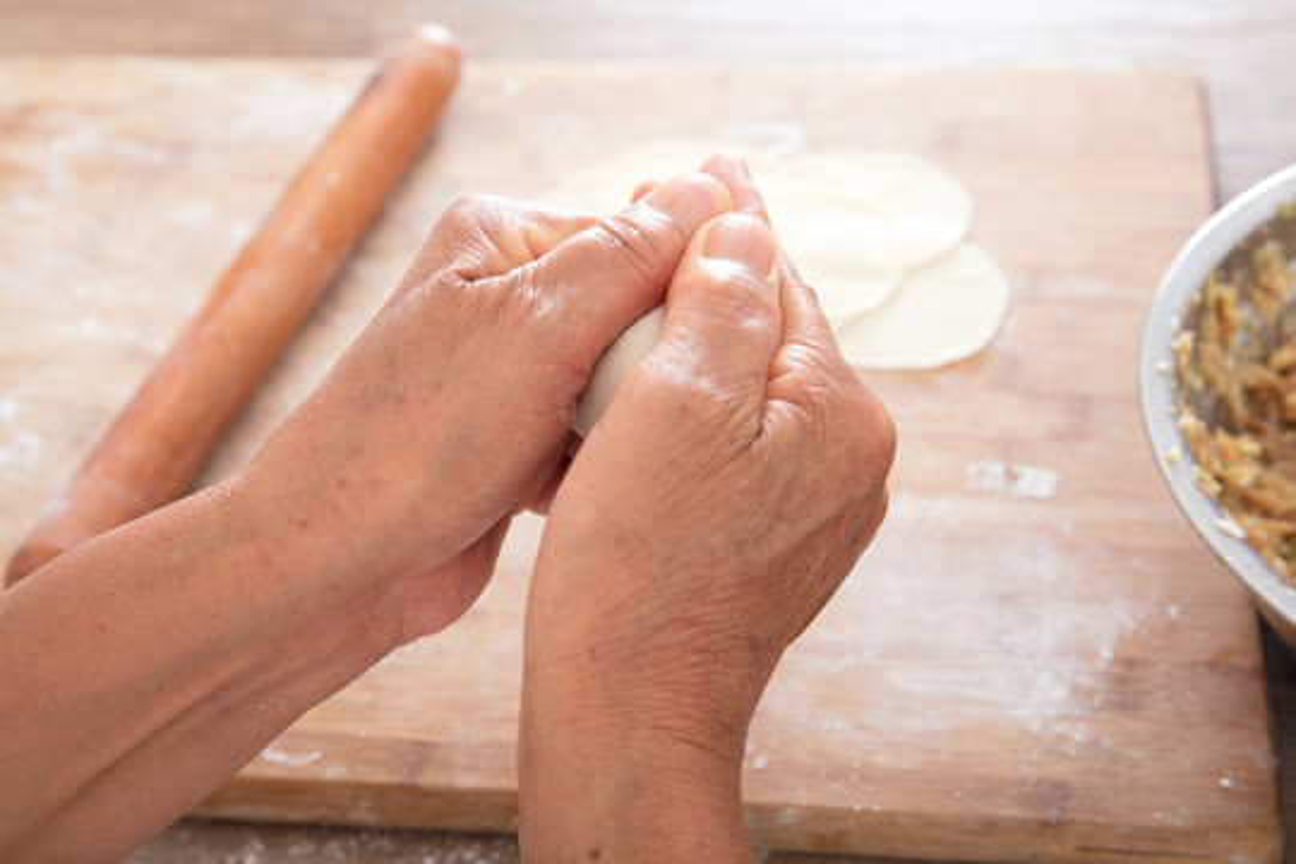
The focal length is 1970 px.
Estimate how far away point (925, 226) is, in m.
0.877
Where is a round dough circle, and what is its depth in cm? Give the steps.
Location: (932, 315)
Edges: (848, 358), (1004, 277)
Size in pixels = √((1004 - 848)² + (358 - 277)²) = 176 px
Physical size ≈ 7.5 cm
Distance from the camera = focal length × physical size / size in pixels = 1970 × 7.5 / 176 = 83.9 cm
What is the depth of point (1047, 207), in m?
0.886
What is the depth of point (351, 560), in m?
0.626
